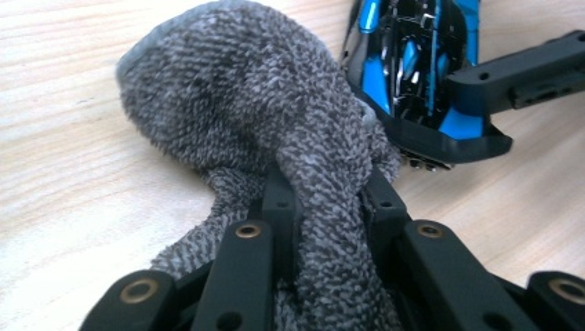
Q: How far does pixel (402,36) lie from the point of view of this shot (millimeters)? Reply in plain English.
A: It's 128 mm away.
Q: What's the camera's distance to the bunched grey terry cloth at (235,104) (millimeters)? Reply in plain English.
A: Somewhere near 81 mm.
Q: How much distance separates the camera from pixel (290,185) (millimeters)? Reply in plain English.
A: 79 mm or so.
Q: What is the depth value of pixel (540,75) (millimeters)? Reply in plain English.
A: Looks like 97 mm.
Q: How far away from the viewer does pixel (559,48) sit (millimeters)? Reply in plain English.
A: It's 93 mm away.
